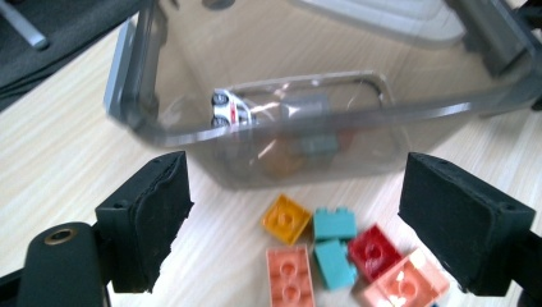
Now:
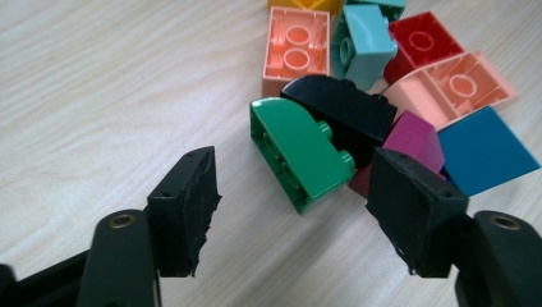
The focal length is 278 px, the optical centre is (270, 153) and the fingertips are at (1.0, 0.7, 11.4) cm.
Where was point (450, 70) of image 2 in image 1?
[396, 278]
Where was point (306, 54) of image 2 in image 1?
[296, 285]
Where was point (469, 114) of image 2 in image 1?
out of view
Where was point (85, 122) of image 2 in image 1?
out of view
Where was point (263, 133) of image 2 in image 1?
out of view
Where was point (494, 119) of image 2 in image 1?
out of view
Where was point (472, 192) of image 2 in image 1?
out of view
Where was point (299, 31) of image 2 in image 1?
[288, 265]
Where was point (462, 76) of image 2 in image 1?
[405, 280]
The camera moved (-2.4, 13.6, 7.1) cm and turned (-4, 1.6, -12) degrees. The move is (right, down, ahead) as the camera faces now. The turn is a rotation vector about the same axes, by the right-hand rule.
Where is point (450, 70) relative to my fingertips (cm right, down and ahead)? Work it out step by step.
Same point in image 1: (396, 278)
Lens distortion: small
With the camera's turn undone = (396, 278) rotated by (4, -1.6, 12) degrees = (358, 276)
Disparity in y = 276 - 70 = 206 px
Pixels from centre = 276 - 153 = 123 px
Depth = (focal length × move down - pixels from centre × move ahead) / disparity = (278 × 13.6 - 123 × 7.1) / 206 = (3780.8 - 873.3) / 206 = 2907.5 / 206 = 14.1 cm
Right of the camera = (x - centre x) × depth / focal length = (450 - 270) × 14.1 / 278 = 9.1 cm
Down from the camera = (y - centre y) × depth / focal length = (70 - 153) × 14.1 / 278 = -4.2 cm
From the fingertips = (right, down, depth) - fingertips = (9.1, -4.2, 14.1) - (1.0, 0.7, 11.4) = (8.1, -4.9, 2.7) cm
If I closed now, would that point be between the fingertips? no
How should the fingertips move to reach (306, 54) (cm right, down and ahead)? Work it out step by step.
Same point in image 1: (296, 285)
Lens distortion: small
With the camera's turn undone = (296, 285) rotated by (4, -1.6, 12) degrees = (262, 264)
Disparity in y = 264 - 54 = 210 px
Pixels from centre = 264 - 153 = 111 px
Depth = (focal length × move down - pixels from centre × move ahead) / disparity = (278 × 13.6 - 111 × 7.1) / 210 = (3780.8 - 788.1) / 210 = 2992.7 / 210 = 14.3 cm
Right of the camera = (x - centre x) × depth / focal length = (306 - 270) × 14.3 / 278 = 1.9 cm
Down from the camera = (y - centre y) × depth / focal length = (54 - 153) × 14.3 / 278 = -5.1 cm
From the fingertips = (right, down, depth) - fingertips = (1.9, -5.1, 14.3) - (1.0, 0.7, 11.4) = (0.9, -5.8, 2.9) cm
If I closed now, would that point be between the fingertips? no
